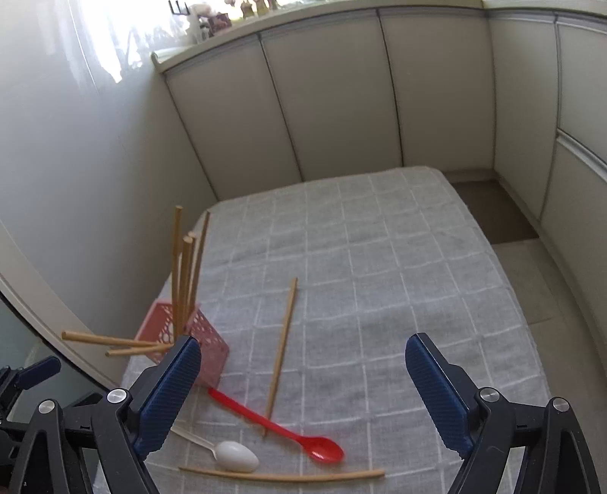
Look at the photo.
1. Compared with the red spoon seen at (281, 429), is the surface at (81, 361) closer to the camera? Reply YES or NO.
NO
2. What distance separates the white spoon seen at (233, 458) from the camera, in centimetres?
23.6
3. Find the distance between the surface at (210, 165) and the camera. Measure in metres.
1.041
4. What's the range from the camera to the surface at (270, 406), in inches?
11.2
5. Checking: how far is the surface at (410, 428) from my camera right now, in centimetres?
23.2
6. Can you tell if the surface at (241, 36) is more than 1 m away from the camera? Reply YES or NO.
NO
